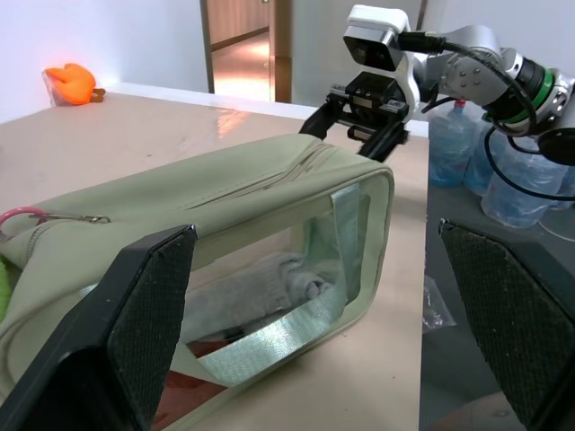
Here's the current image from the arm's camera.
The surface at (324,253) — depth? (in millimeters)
289 mm from the camera.
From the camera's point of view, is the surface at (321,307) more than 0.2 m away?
yes
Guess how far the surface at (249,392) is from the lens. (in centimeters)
About 25.0 cm.
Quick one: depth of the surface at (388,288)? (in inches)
It's 13.3 in away.
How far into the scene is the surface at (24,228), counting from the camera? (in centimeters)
About 19.5 cm.
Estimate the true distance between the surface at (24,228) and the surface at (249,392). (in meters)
Roughly 0.177 m in a straight line.
